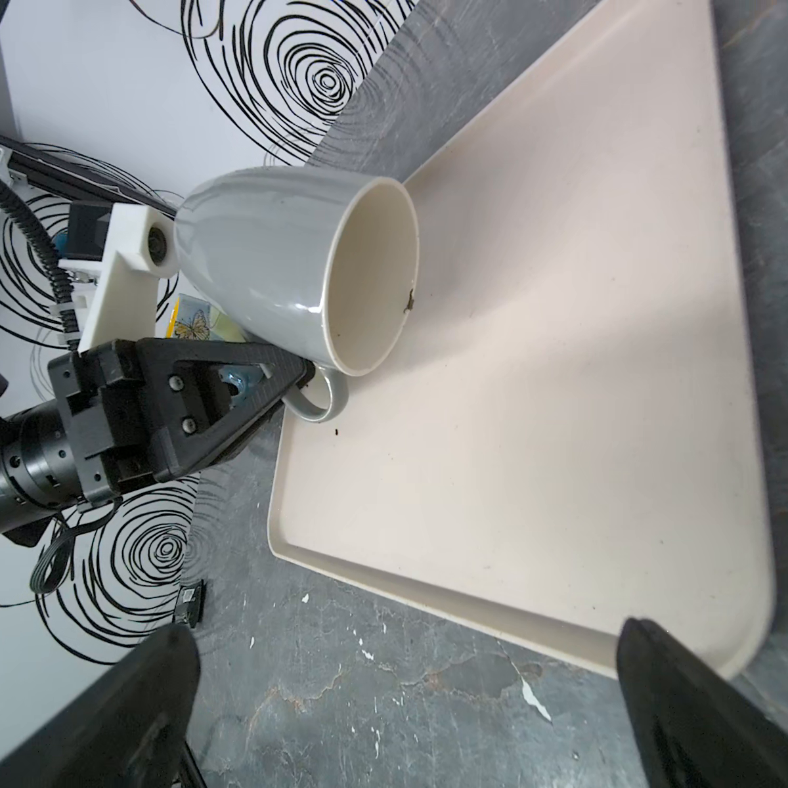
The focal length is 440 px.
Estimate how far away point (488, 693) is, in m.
0.195
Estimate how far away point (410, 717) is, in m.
0.231
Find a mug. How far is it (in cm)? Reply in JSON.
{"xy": [295, 241], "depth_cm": 17.3}
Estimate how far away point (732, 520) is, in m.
0.135
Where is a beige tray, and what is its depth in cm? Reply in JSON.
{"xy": [531, 485], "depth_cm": 19.9}
